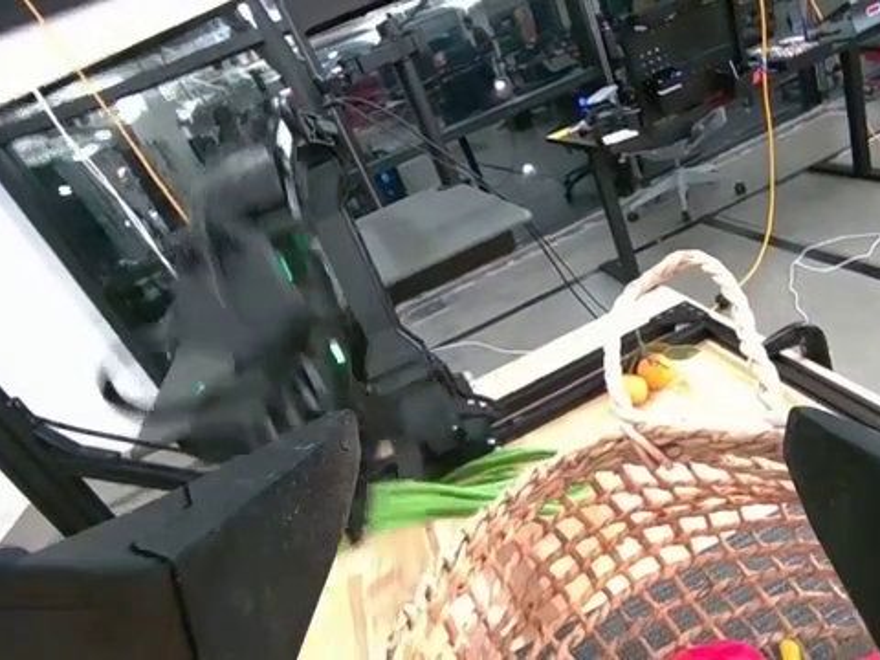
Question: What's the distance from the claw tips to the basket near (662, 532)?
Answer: 350 millimetres

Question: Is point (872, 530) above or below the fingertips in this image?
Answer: below

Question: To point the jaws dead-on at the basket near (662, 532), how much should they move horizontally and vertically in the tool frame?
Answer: right by 87 millimetres, down by 229 millimetres

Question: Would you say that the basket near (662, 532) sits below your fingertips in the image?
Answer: yes

